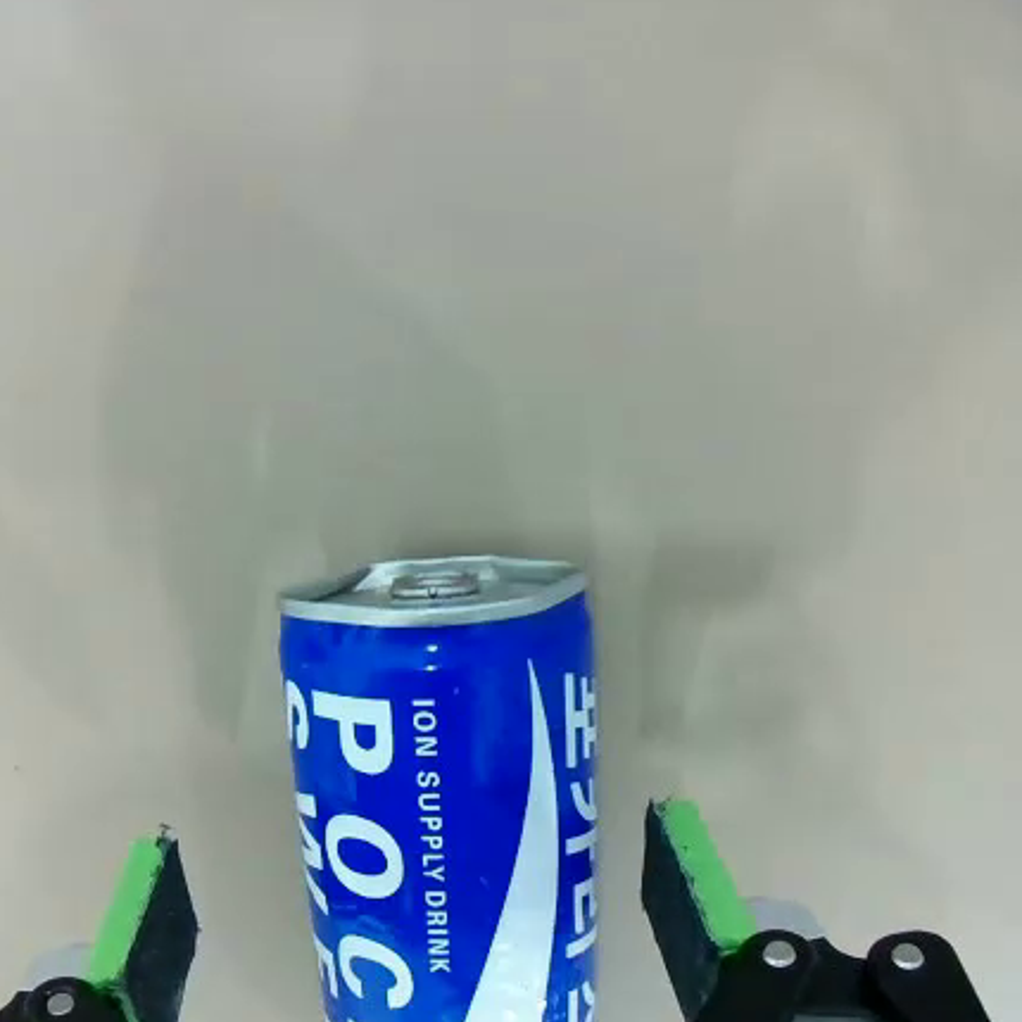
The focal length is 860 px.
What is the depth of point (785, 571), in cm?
16.7
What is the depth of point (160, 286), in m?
0.163
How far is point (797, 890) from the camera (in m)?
0.177
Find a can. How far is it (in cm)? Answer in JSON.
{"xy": [440, 690], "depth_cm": 11.6}
